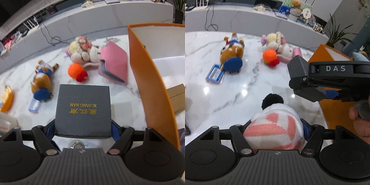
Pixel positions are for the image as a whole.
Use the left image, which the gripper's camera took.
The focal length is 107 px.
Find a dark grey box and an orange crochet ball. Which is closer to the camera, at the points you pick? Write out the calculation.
Dark grey box: pixel (83, 108), depth ~ 12.1 cm
Orange crochet ball: pixel (75, 70), depth ~ 25.9 cm
Compare the depths: 12.1 < 25.9
Closer: dark grey box
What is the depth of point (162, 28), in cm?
14.7
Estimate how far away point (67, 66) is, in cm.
33.8
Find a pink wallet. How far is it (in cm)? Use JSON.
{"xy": [113, 64], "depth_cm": 22.0}
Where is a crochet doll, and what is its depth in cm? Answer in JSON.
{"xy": [83, 52], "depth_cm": 25.6}
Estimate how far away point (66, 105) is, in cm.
12.2
